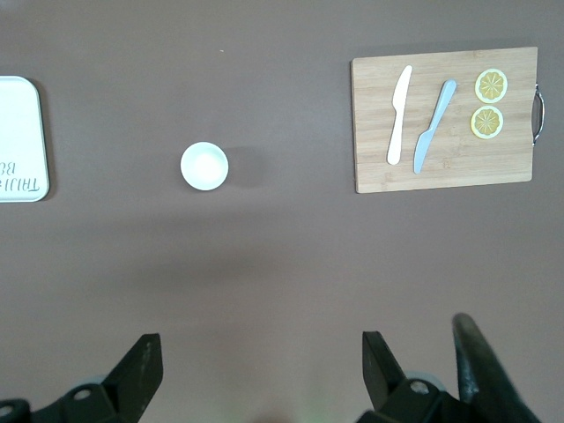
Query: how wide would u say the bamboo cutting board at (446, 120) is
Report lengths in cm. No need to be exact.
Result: approx. 33 centimeters
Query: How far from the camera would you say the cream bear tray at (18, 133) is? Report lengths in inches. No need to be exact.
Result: approx. 24 inches
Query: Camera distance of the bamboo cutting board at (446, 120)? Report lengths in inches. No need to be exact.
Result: approx. 24 inches
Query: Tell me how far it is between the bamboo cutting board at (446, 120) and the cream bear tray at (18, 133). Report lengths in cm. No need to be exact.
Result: approx. 78 centimeters
